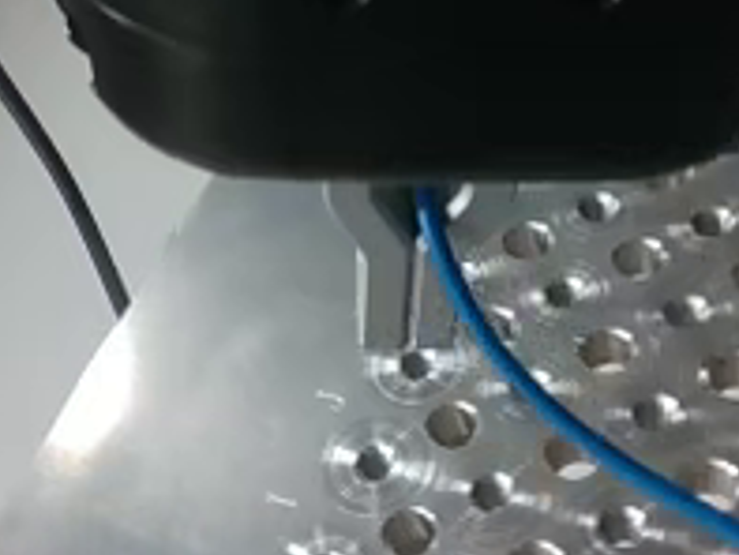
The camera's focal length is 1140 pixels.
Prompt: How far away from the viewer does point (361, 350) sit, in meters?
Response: 0.201 m

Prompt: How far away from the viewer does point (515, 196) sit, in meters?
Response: 0.216 m

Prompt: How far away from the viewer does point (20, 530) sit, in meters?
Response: 0.195 m

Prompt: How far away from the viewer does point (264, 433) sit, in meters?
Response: 0.196 m

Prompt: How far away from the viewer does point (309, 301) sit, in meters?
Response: 0.212 m

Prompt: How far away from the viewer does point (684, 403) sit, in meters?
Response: 0.180 m

